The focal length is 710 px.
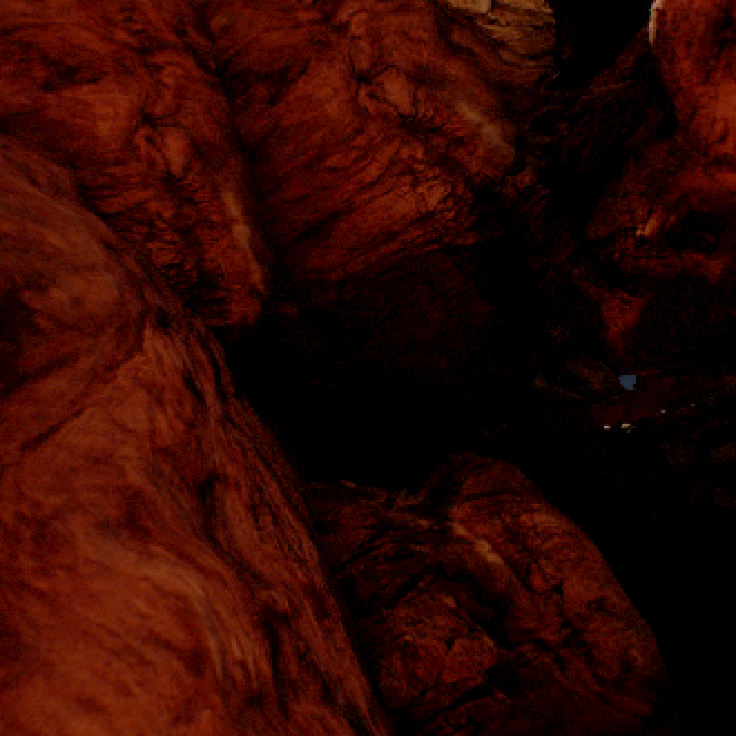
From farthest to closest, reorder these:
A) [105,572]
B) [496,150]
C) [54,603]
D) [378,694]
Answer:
1. [496,150]
2. [378,694]
3. [105,572]
4. [54,603]

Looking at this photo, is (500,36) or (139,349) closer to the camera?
(139,349)

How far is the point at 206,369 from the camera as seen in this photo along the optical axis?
43.6ft

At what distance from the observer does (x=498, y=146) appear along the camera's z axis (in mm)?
16098

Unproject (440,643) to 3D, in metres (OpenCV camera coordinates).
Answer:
(1.33, 4.82, 13.05)

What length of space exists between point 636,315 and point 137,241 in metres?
9.69

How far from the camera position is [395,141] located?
1541 centimetres

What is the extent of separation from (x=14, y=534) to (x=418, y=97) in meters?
12.0

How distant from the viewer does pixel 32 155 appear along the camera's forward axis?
516 inches

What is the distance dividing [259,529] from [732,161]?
8.76m

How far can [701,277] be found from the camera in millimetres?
11541

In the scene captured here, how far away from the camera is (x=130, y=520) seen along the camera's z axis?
9054 mm

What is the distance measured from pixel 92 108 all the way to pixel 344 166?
204 inches

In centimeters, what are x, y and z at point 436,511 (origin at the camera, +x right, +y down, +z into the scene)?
(144, 289, 1489)

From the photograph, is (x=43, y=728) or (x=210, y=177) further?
(x=210, y=177)

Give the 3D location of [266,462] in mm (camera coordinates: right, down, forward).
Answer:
(-1884, 1740, 13877)

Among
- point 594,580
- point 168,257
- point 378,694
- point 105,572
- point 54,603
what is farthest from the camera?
point 168,257

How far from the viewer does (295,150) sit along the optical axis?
1563cm

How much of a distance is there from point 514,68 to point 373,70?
382cm

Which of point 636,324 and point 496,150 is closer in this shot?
point 636,324

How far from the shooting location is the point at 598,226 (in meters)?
11.5

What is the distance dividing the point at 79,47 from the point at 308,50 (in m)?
4.64

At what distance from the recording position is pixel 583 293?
12438 millimetres
